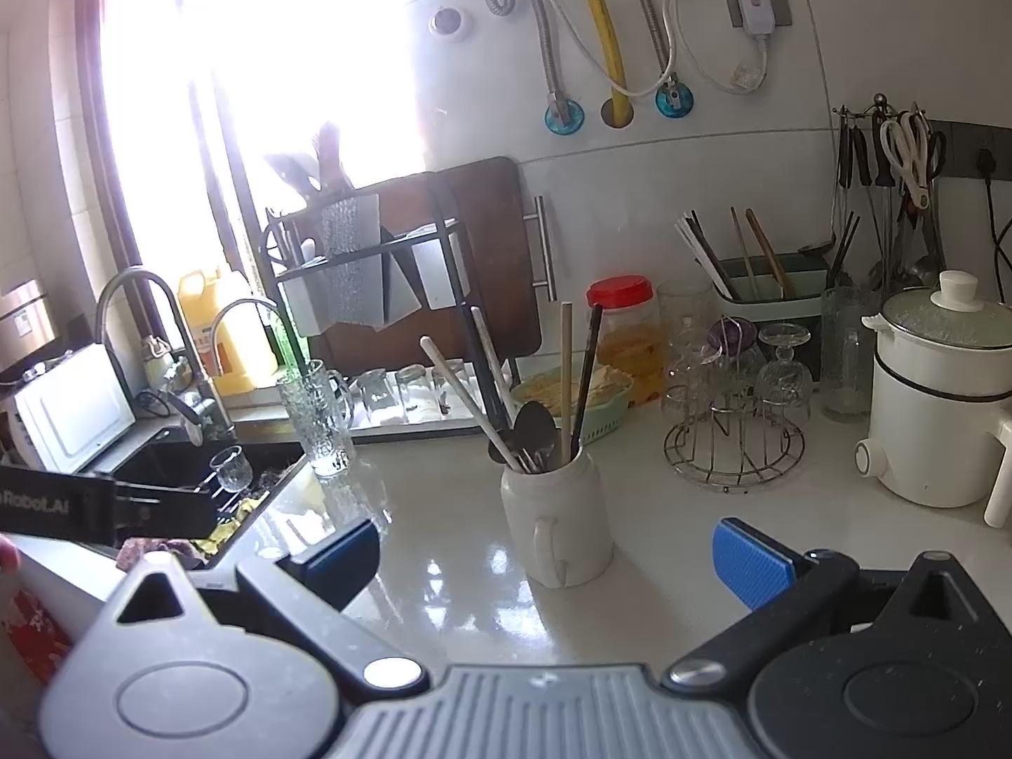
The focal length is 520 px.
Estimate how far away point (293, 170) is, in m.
0.611
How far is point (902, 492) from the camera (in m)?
0.431
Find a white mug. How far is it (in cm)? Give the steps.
Pixel: (556, 511)
Edge pixels: (511, 534), (605, 511)
Size in the image = √((605 - 511)² + (534 - 511)²) = 97 px
True size ≈ 8.2 cm
Distance = focal length · true size / size in the image = 520 · 8.2 / 97 = 44.0 cm
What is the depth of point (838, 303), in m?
0.540
